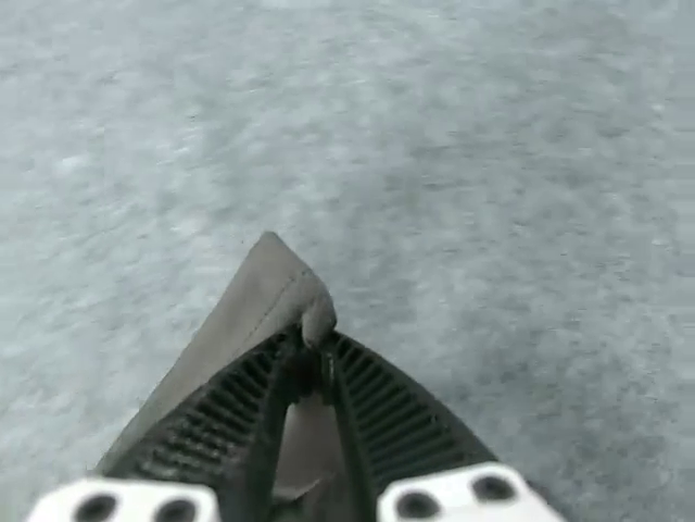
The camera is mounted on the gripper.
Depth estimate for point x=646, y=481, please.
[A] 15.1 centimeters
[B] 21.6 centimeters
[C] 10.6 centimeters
B

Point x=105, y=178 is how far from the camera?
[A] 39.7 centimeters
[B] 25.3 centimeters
B

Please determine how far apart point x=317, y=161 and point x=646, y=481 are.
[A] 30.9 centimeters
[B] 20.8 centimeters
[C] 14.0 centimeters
B

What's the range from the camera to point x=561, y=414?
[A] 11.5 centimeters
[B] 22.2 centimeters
B

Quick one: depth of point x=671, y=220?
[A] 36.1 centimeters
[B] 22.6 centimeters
B

